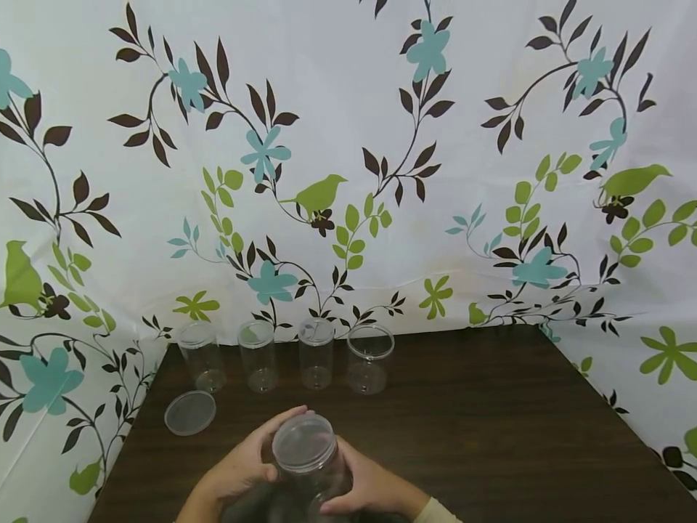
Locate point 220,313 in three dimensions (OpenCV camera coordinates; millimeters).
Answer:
(-303, 137, 766)

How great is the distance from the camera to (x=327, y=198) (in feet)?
1.833

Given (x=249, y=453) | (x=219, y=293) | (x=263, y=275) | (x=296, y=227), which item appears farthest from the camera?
(x=219, y=293)

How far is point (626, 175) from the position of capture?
0.640 m

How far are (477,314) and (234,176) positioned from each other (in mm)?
706

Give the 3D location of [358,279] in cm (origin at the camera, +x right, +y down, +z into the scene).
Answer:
(2.0, 4.3, 70.8)

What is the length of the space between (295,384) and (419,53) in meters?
0.738

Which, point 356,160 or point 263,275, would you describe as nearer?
point 356,160

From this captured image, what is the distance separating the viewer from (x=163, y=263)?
0.582 metres

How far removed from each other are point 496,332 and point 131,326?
89.7cm

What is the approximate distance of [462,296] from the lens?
2.744 feet

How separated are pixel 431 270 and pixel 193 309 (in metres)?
0.545

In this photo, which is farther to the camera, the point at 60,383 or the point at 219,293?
the point at 219,293

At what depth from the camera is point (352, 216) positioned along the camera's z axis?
1.933 feet

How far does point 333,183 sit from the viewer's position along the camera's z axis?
1.790 feet

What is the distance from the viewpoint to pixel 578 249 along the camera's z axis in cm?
70.7

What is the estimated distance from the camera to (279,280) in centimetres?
67.8

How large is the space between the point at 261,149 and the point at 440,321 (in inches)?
24.32

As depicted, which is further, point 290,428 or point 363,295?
point 363,295

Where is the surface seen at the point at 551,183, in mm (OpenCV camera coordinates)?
(354, -151, 618)

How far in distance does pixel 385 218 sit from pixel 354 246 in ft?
0.259

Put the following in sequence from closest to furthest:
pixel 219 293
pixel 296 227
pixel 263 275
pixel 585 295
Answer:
1. pixel 296 227
2. pixel 263 275
3. pixel 219 293
4. pixel 585 295

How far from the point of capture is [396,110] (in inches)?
19.95
